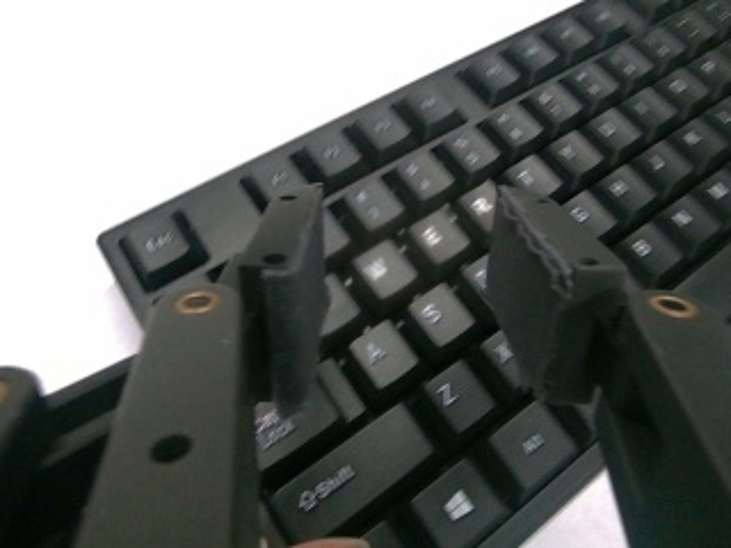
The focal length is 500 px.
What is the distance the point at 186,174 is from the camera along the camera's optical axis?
0.17m

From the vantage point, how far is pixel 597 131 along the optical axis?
16.1 cm

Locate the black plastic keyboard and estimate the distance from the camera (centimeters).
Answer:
[528,172], 15.2 centimeters

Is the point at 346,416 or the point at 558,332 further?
the point at 346,416

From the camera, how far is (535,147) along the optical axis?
0.16 metres

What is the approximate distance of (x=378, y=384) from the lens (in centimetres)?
12.2

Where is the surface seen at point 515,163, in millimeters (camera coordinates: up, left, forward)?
(36, -49, 160)

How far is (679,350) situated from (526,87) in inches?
5.20

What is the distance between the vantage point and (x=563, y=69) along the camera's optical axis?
6.99 inches

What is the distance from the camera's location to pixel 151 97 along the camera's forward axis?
0.18 m

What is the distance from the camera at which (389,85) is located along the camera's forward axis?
0.19 meters

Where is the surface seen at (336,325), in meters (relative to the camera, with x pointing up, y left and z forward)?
(-0.013, 0.007, 0.128)

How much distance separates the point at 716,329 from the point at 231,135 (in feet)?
0.51

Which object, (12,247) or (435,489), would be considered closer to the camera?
(435,489)

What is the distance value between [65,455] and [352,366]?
0.07 meters

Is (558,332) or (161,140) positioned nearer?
(558,332)

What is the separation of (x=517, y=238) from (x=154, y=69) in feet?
0.53

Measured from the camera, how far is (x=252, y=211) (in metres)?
0.14
